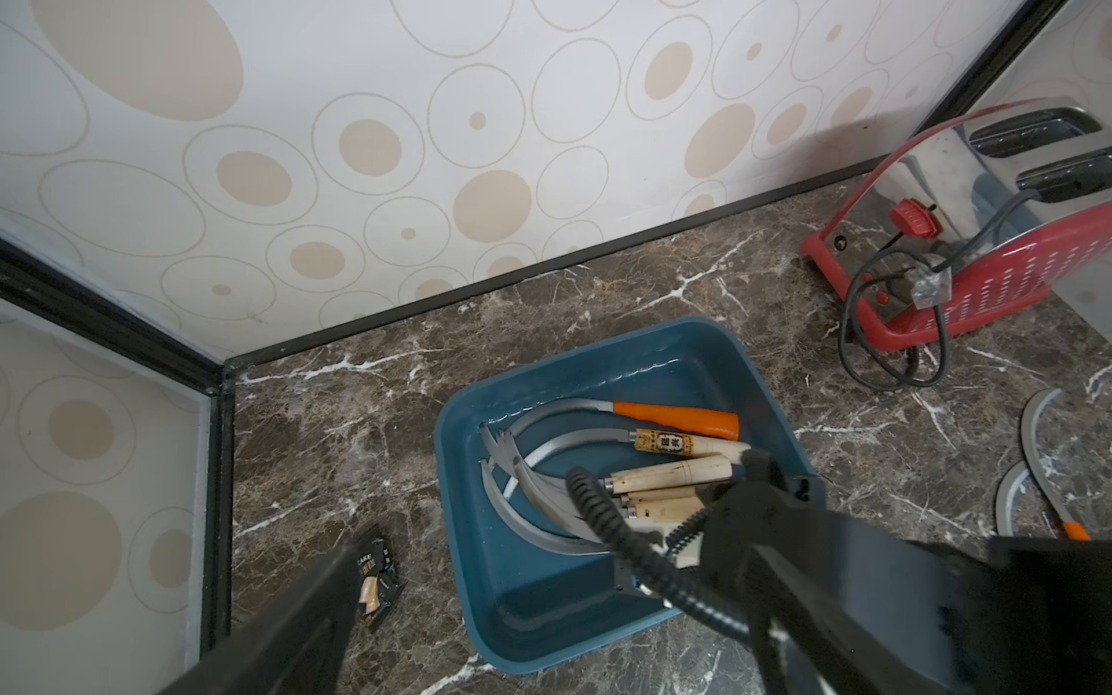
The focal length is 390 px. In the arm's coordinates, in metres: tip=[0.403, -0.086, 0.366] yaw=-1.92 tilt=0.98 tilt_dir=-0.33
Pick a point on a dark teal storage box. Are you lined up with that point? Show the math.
Dark teal storage box: at (546, 609)
Where the gripper would land if lowered straight down: (560, 575)
Error right in the picture: about -0.014 m
Error up in the picture: about -0.028 m
Picture right, in the arm's axes = (cos(yaw), sin(yaw)) = (cos(-1.92), sin(-1.92)) = (-0.342, -0.940)
Picture up, in the arm's axes = (-sin(yaw), cos(yaw)) = (0.940, -0.342)
Move = error right * picture right + error up * picture up = -0.014 * (-0.342, -0.940) + (-0.028) * (0.940, -0.342) = (-0.022, 0.023) m
Target = tip + move = (0.403, -0.086) + (-0.022, 0.023) = (0.381, -0.063) m
Length of the move = sqrt((-0.022)^2 + 0.023^2) = 0.032 m
Lined up (within 0.02 m)? 0.032 >= 0.02, so no
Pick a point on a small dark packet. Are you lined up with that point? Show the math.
Small dark packet: at (380, 589)
Where the gripper would land if lowered straight down: (560, 575)
Error right in the picture: about -0.178 m
Error up in the picture: about -0.012 m
Picture right, in the arm's axes = (cos(yaw), sin(yaw)) = (cos(-1.92), sin(-1.92)) = (-0.342, -0.940)
Picture up, in the arm's axes = (-sin(yaw), cos(yaw)) = (0.940, -0.342)
Move = error right * picture right + error up * picture up = -0.178 * (-0.342, -0.940) + (-0.012) * (0.940, -0.342) = (0.050, 0.171) m
Target = tip + move = (0.403, -0.086) + (0.050, 0.171) = (0.453, 0.085) m
Length of the move = sqrt(0.050^2 + 0.171^2) = 0.178 m
Lined up (within 0.02 m)? 0.178 >= 0.02, so no
